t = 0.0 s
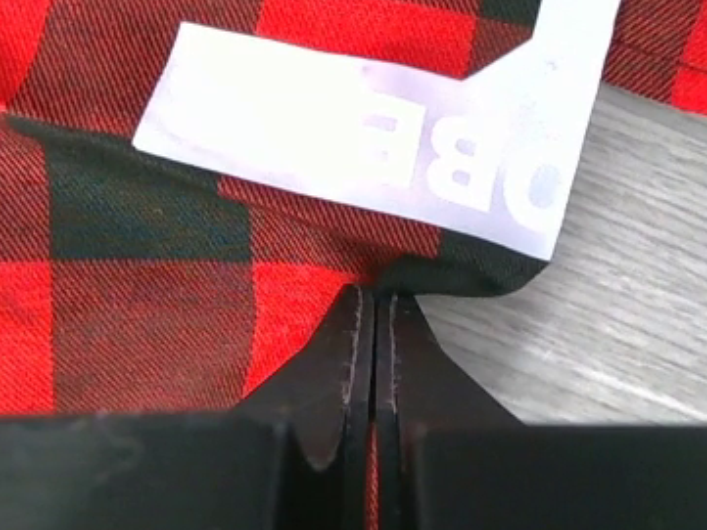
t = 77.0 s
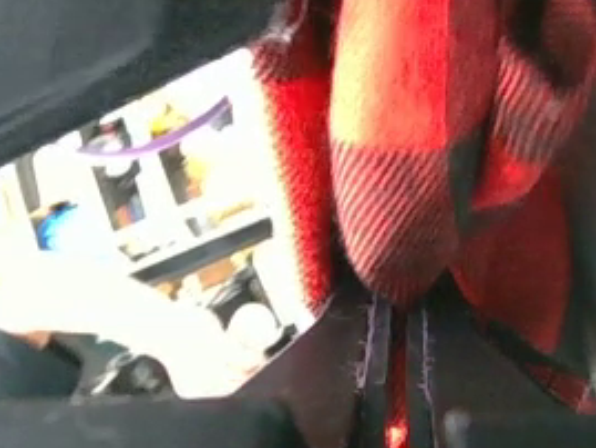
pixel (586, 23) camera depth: 101 mm
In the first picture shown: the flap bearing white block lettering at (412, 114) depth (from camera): 133 mm
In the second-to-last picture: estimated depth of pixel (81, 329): 152 mm
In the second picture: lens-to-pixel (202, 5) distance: 85 mm
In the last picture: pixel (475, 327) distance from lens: 106 mm
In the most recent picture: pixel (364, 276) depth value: 109 mm
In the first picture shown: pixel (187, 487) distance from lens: 34 mm
